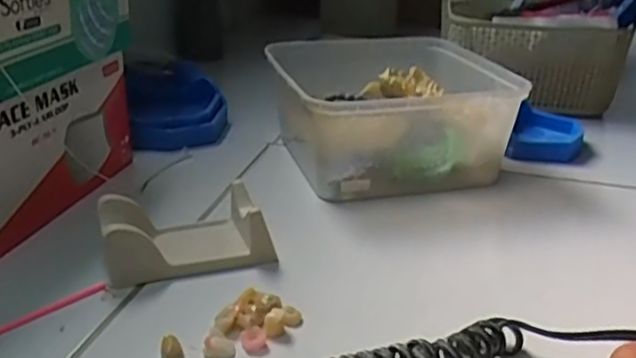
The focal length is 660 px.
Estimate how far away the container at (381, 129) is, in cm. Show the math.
Edges: (278, 103), (530, 91)
Actual size ≈ 19.4 cm
Size in the image = √((530 - 278)² + (103 - 91)²) = 252 px
Distance from the camera = focal length × actual size / size in the image = 660 × 19.4 / 252 = 50.8 cm
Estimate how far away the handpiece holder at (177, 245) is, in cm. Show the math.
Edges: (104, 247), (264, 220)
Actual size ≈ 9.1 cm
Size in the image = √((264 - 104)² + (247 - 220)²) = 162 px
Distance from the camera = focal length × actual size / size in the image = 660 × 9.1 / 162 = 37.1 cm
